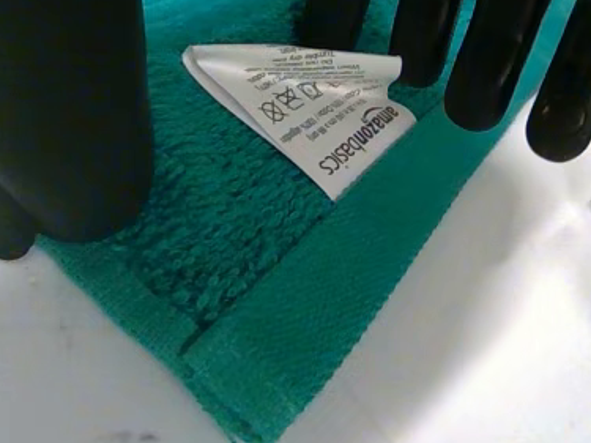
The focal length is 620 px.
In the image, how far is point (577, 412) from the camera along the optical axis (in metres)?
0.129

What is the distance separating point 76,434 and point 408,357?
0.196 ft

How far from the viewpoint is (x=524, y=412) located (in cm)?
12.3

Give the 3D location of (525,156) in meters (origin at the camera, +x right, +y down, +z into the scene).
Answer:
(0.068, -0.019, 0.178)

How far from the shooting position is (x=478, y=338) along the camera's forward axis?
130 mm

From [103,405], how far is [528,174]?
0.427ft

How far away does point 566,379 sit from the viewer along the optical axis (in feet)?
0.436

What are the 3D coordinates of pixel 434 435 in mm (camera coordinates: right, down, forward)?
(25, 38, 113)

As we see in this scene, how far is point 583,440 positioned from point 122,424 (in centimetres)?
9.0

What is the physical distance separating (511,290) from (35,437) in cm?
10.1

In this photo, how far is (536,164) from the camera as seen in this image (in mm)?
179

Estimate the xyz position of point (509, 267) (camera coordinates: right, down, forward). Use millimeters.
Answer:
(52, 11, 148)

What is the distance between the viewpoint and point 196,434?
9.7cm

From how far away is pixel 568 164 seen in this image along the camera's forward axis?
7.38 inches

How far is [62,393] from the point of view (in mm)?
94

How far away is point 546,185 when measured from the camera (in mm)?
175
